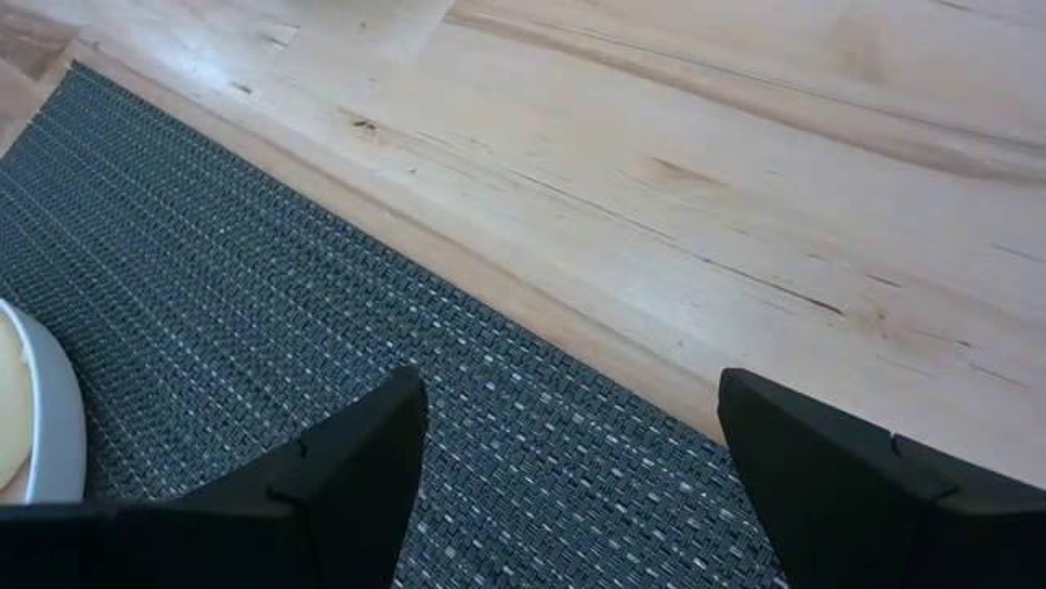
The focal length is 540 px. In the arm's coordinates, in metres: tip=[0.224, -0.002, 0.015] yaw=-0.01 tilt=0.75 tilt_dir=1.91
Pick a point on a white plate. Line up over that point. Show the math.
White plate: at (53, 485)
Spot straight below the gripper: (604, 409)
Gap right in the image ~ -0.179 m
Gap up in the image ~ -0.020 m
Image right, in the arm's axes = (cos(yaw), sin(yaw)) = (cos(-0.01), sin(-0.01)) = (1.000, -0.010)
Image up, in the arm's axes = (-sin(yaw), cos(yaw)) = (0.010, 1.000)
Move = gap right * image right + gap up * image up = -0.179 * (1.000, -0.010) + (-0.020) * (0.010, 1.000) = (-0.179, -0.018) m
New position = tip + move = (0.224, -0.002) + (-0.179, -0.018) = (0.045, -0.020) m
Length of the move = sqrt((-0.179)**2 + (-0.018)**2) = 0.180 m
Lined up before the move (within 0.02 m)? 0.180 >= 0.02, so no
